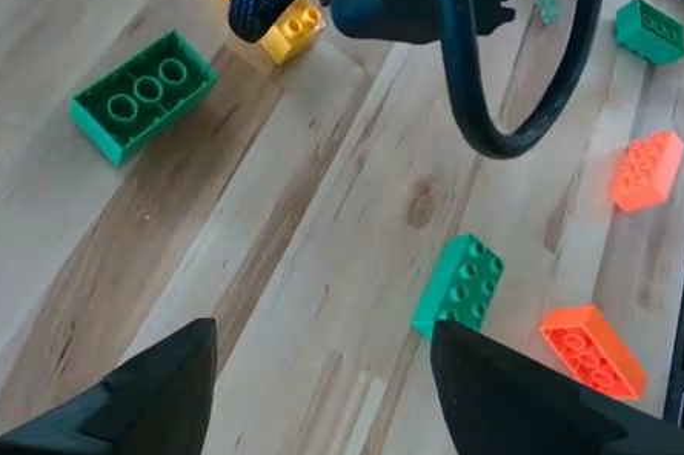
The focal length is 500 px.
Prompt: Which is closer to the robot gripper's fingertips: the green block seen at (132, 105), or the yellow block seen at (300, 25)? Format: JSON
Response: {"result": "green block"}

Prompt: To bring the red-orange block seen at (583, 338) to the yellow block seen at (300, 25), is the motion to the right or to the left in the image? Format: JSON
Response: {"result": "left"}

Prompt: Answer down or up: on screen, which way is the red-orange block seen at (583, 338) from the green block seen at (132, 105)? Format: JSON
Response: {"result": "down"}

